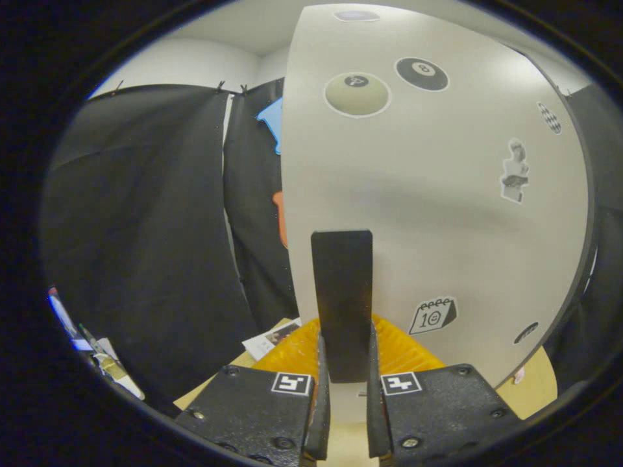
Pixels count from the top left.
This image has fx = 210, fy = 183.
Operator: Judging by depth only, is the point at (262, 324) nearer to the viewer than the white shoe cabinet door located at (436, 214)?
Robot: no
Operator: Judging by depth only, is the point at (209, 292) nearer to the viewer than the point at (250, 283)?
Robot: yes
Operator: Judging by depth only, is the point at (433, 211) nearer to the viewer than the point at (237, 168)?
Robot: yes
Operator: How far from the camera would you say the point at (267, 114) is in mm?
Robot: about 928 millimeters
